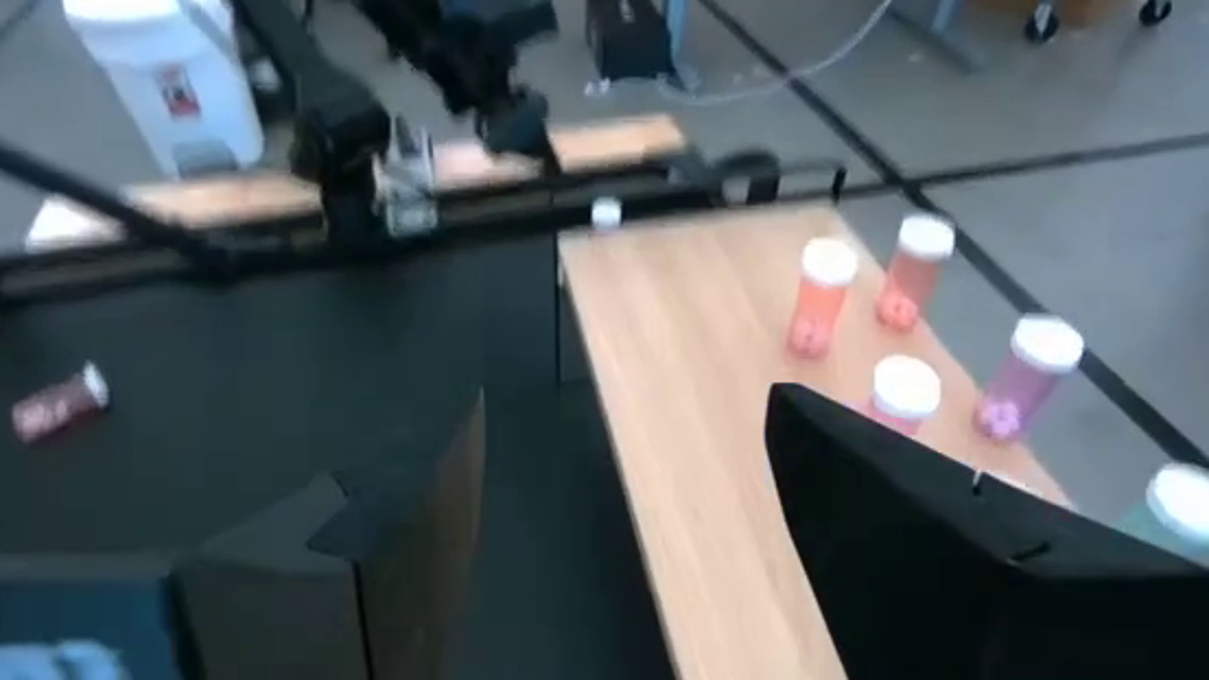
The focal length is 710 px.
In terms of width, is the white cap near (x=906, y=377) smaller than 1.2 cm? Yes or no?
No.
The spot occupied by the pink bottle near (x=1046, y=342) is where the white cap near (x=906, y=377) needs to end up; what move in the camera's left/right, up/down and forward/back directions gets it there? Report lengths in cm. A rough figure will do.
7 to the right, 1 up, 1 forward
